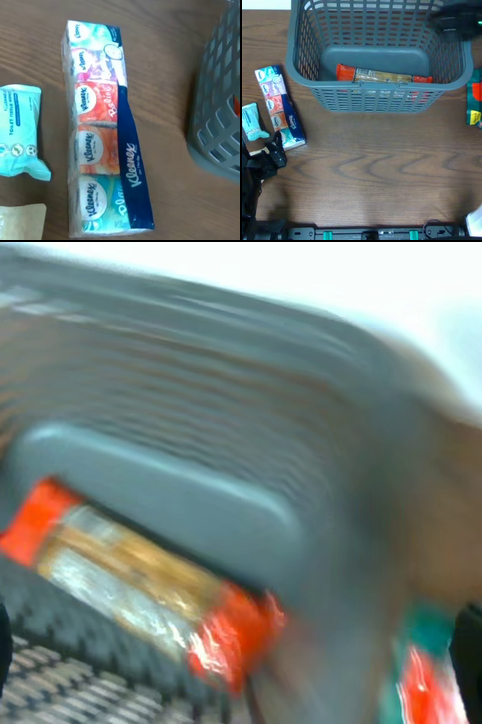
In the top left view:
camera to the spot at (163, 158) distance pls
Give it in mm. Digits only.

361

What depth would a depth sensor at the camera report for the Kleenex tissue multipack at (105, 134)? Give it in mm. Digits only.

284

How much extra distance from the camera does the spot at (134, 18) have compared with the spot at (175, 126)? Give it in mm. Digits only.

91

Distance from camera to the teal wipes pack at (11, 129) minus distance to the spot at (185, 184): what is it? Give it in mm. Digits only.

-83

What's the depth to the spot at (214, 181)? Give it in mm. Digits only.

366

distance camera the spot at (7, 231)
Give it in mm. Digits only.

256

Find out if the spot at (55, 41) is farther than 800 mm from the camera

No

